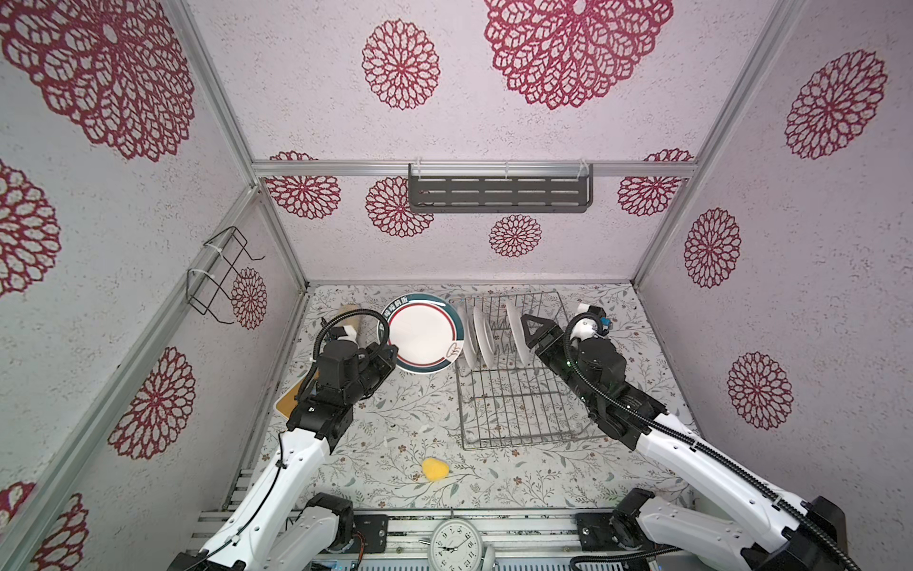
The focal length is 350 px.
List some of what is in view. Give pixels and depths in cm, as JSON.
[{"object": "white analog clock", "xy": [455, 544], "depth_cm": 70.9}, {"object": "yellow sponge piece", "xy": [435, 469], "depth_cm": 82.8}]
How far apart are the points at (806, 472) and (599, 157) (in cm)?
82.8
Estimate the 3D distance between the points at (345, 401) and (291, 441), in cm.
10.3
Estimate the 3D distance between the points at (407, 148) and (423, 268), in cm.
41.6
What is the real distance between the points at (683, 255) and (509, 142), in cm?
61.5
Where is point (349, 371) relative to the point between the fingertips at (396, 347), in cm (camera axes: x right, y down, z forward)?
-4.6, 2.4, -19.7
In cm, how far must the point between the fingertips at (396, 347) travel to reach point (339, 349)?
20.5
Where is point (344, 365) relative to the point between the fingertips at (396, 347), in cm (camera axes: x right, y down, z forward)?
-5.1, 1.2, -20.7
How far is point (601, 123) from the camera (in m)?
0.874
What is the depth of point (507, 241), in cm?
116.4
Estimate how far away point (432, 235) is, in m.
1.135
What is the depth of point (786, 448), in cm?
73.5
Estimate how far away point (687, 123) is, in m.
0.874
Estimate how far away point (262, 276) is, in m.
1.030
